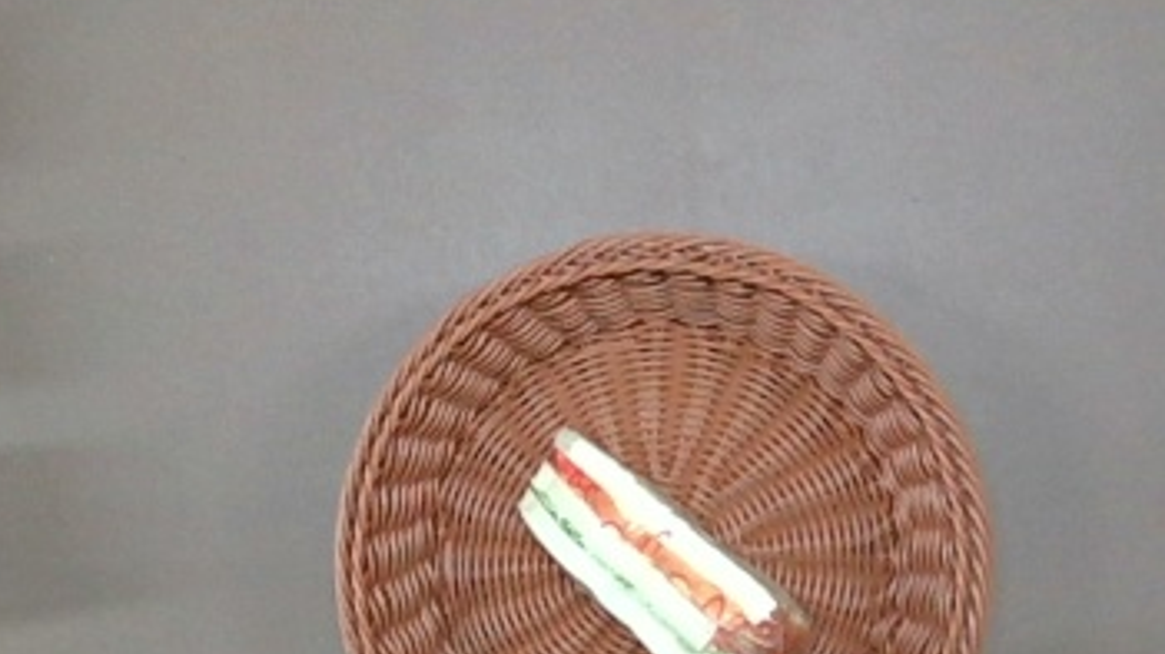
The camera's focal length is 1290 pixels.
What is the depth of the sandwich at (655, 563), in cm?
54.8
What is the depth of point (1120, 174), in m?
0.610
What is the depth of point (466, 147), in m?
0.622
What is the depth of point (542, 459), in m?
0.613
